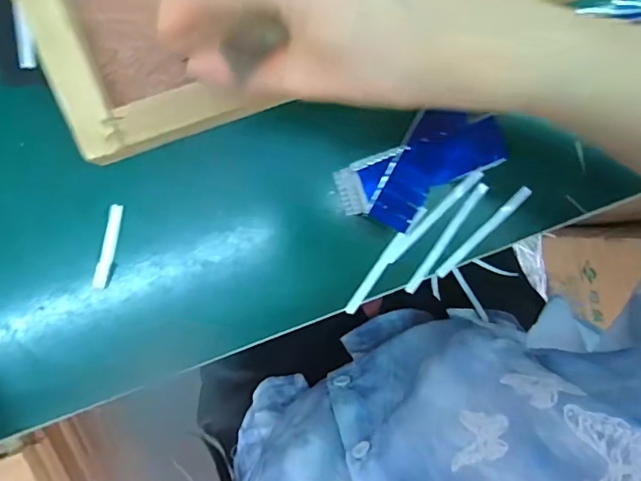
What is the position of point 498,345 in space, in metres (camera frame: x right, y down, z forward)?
(0.106, 0.061, 0.277)

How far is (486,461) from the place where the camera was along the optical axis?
0.217m

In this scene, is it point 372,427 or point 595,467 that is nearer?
point 595,467

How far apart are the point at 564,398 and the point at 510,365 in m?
0.042

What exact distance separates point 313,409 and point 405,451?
0.098 metres

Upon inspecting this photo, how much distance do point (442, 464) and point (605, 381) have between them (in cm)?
8.9

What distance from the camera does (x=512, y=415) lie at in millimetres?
222

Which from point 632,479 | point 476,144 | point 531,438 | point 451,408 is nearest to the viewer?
point 632,479

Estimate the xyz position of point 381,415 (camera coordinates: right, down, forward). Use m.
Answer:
(0.042, 0.116, 0.317)

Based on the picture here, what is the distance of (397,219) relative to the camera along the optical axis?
0.279m

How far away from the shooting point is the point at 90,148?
0.267 m

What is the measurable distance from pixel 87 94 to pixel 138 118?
25mm

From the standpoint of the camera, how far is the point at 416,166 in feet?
0.914

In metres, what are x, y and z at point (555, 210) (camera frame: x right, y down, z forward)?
(0.154, -0.019, 0.309)

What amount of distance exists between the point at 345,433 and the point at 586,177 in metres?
0.227

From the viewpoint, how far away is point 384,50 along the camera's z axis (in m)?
0.174

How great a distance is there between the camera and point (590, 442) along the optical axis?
18.6 centimetres

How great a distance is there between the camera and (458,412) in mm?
250

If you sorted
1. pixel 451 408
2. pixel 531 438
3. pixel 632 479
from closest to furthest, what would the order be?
pixel 632 479, pixel 531 438, pixel 451 408

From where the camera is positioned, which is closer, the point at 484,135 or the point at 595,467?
the point at 595,467

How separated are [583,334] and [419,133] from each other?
0.507 feet

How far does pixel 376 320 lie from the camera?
454 millimetres

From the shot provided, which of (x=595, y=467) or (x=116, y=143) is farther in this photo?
(x=116, y=143)
